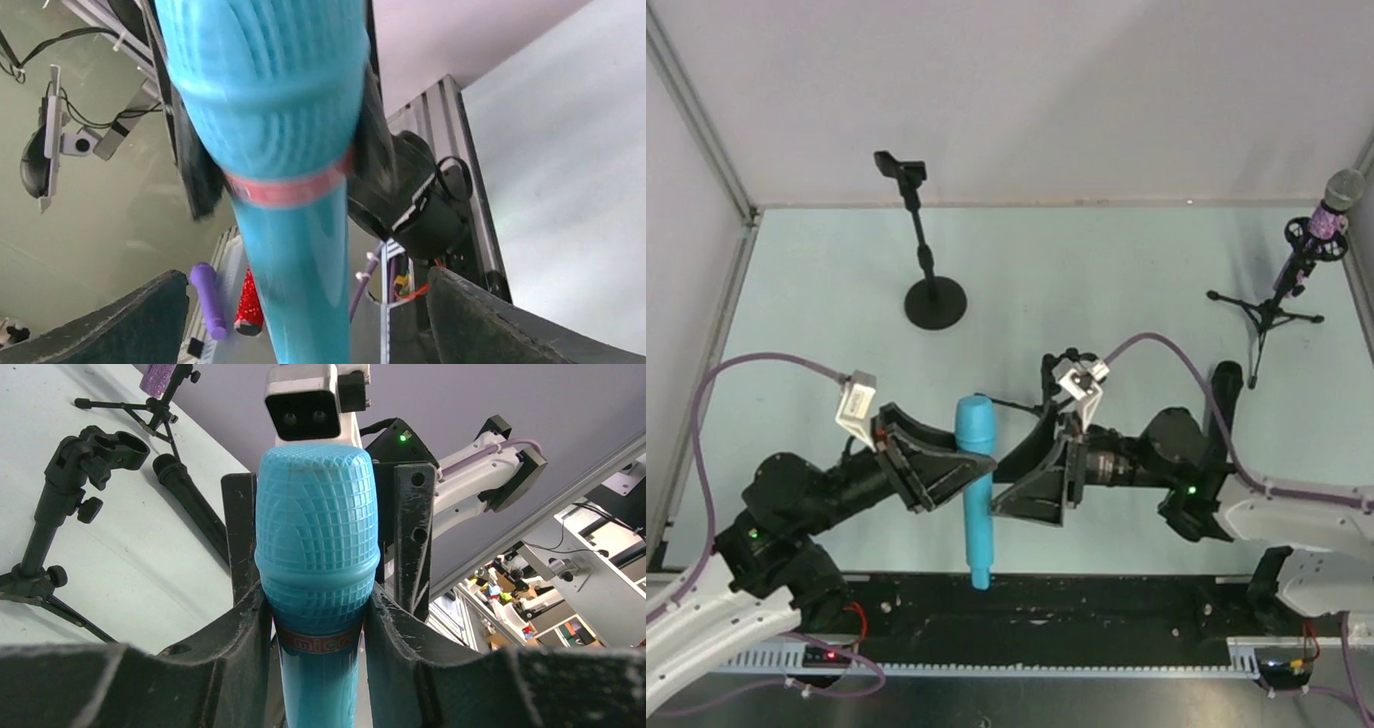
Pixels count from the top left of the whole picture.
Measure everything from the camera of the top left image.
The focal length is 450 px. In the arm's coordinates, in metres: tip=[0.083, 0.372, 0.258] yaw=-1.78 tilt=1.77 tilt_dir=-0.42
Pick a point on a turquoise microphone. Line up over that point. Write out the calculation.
Turquoise microphone: pixel (279, 98)
Spot straight below the gripper: (330, 295)
Gap right in the picture ≈ 0.044 m, ignoring height (the point only appears left of the landing spot because of the viewpoint)
Gap up in the picture ≈ -0.023 m, ignoring height (the point only appears above the landing spot because of the viewpoint)
Picture right, in the arm's axes = (cos(yaw), sin(yaw)) = (cos(-1.78), sin(-1.78)) = (-0.208, -0.978)
Picture up, in the arm's axes = (-sin(yaw), cos(yaw)) = (0.978, -0.208)
Move = gap right × picture right + gap up × picture up = 0.044 × (-0.208, -0.978) + (-0.023) × (0.978, -0.208) = (-0.032, -0.038) m
Target = tip + move = (0.083, 0.372) + (-0.032, -0.038) = (0.051, 0.334) m
Length of the move = √((-0.032)² + (-0.038)²) = 0.050 m
Lined up to begin with (within 0.02 m)? 0.050 ≥ 0.02, so no
